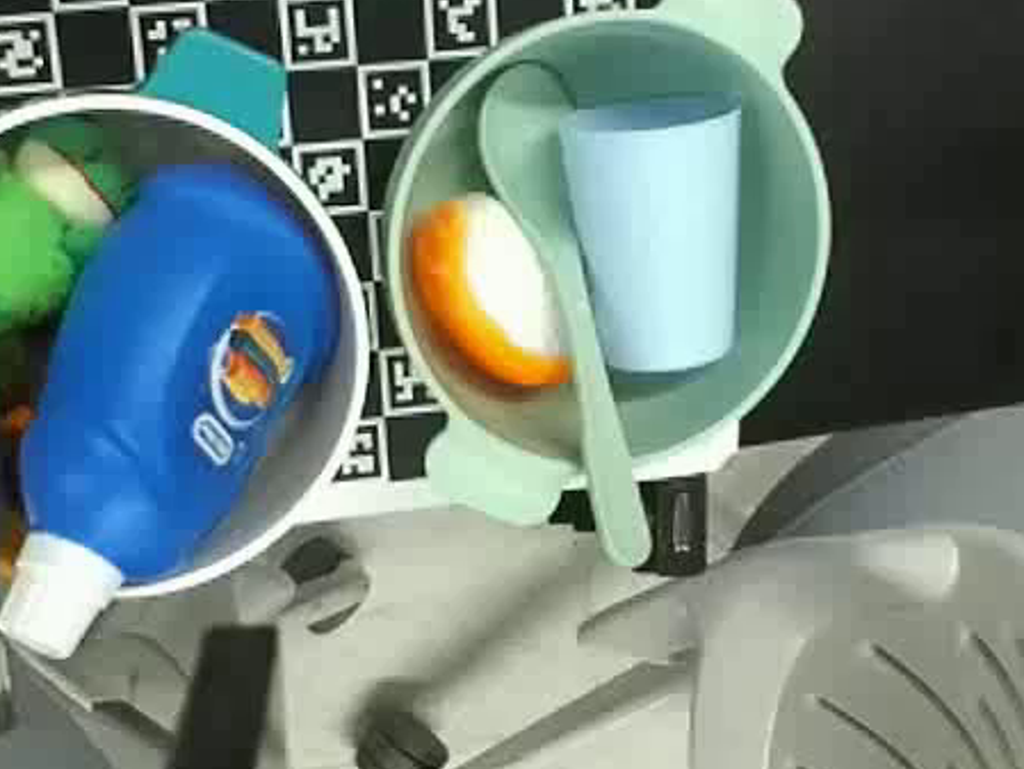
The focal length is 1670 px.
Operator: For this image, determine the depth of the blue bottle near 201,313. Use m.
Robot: 0.462 m.
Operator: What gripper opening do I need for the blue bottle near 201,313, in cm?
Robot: 6.5 cm.
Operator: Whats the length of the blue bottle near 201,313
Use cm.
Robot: 14.2 cm.
